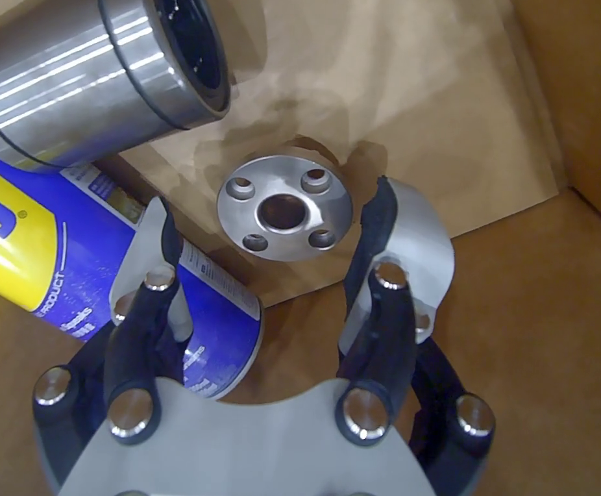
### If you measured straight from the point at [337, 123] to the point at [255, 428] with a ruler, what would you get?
109 millimetres

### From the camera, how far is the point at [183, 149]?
133 millimetres

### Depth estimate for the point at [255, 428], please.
59 millimetres

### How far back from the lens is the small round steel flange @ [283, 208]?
136 millimetres

